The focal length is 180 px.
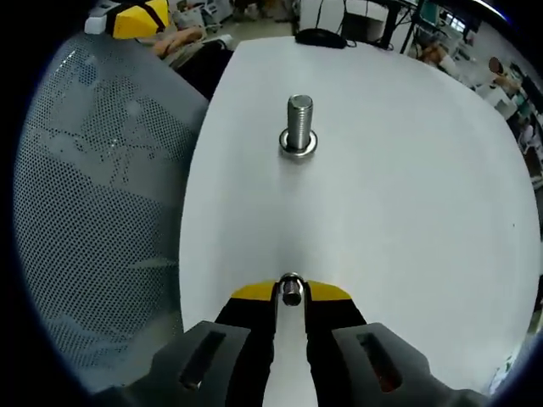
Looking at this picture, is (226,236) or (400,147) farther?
(400,147)

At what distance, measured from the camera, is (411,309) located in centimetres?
12.2

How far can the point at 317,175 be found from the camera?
0.563 feet

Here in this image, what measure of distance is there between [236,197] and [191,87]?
0.188 meters

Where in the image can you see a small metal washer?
(291,292)

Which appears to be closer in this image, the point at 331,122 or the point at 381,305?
the point at 381,305

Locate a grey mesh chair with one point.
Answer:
(102, 195)

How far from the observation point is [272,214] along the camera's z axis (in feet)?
0.530

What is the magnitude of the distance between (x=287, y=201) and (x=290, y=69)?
0.747 ft

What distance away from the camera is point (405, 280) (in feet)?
0.438

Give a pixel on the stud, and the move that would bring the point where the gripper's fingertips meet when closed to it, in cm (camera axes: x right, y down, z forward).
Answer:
[299,124], offset (0.2, -11.8, 0.5)

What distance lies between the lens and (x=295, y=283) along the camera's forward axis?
12.0 centimetres

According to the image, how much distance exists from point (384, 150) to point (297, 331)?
8.24 inches

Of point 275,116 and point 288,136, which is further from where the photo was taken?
point 275,116

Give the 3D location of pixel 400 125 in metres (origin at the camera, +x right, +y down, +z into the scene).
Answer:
(0.162, -0.107, 0.190)

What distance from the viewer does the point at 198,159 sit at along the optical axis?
185 mm

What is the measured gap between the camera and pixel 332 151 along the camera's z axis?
0.180 metres

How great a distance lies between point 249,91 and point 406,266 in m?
0.292

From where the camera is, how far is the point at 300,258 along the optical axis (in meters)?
0.148

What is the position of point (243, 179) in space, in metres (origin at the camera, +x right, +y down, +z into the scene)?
(-0.038, -0.023, 0.174)
